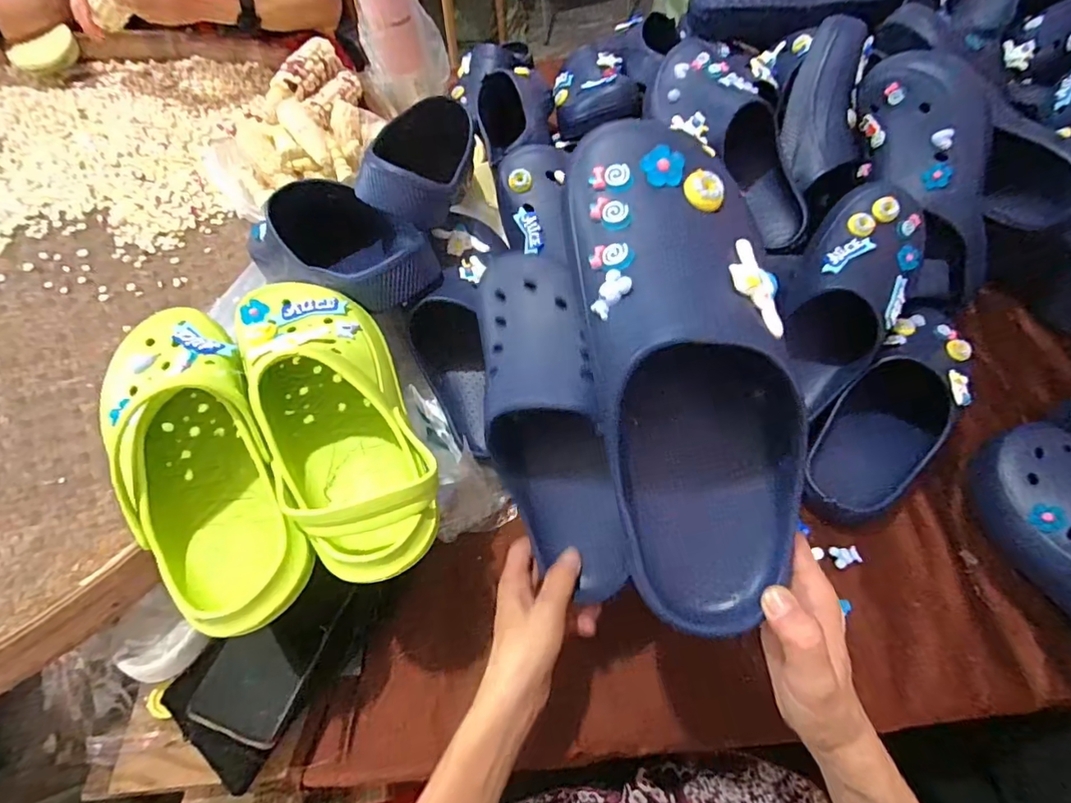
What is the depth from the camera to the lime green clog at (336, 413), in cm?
40.6
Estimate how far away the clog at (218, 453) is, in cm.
39.1
